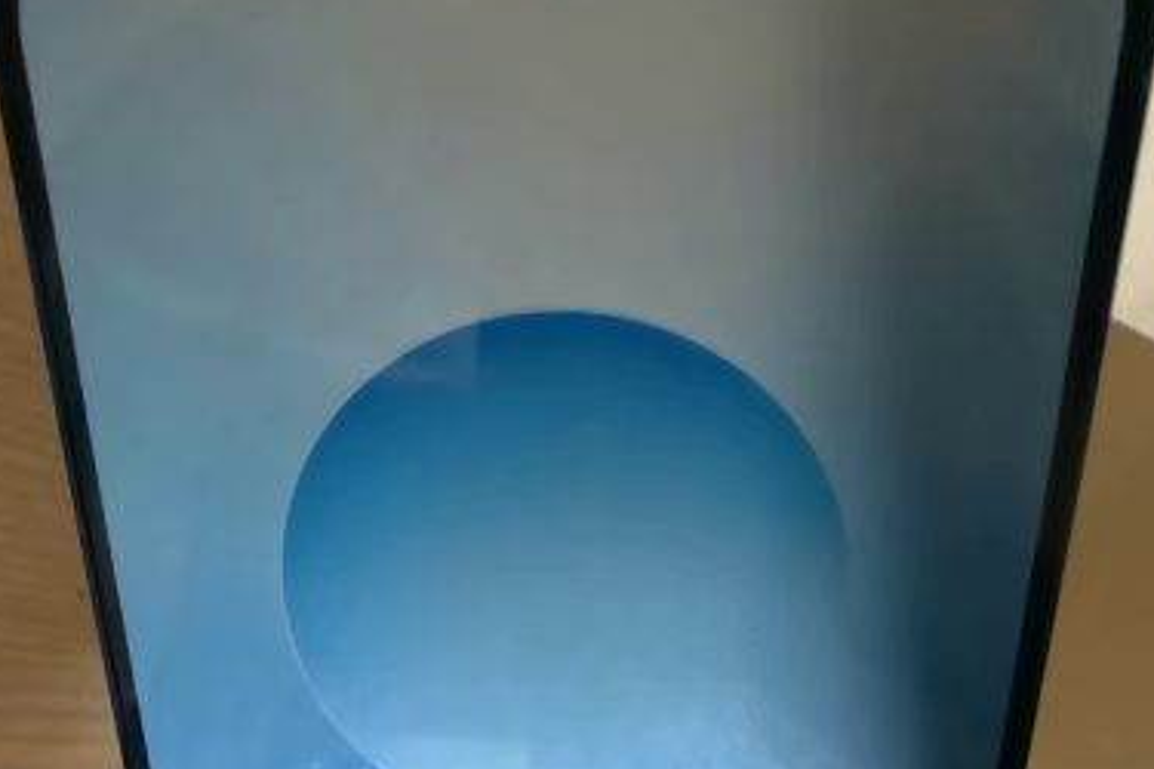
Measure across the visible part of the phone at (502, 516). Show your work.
True size ≈ 7.7 cm
Edges: (81, 516), (1069, 516)
Size in the image = 1069 - 81 = 988 px
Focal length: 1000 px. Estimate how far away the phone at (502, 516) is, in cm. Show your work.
Distance = focal length × true size / size in the image = 1000 × 7.7 / 988 = 7.8 cm
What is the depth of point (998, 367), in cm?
7.2
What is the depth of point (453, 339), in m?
0.07
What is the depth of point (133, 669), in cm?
8.3
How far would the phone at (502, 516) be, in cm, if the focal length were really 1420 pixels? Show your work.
Distance = focal length × true size / size in the image = 1420 × 7.7 / 988 = 11.1 cm
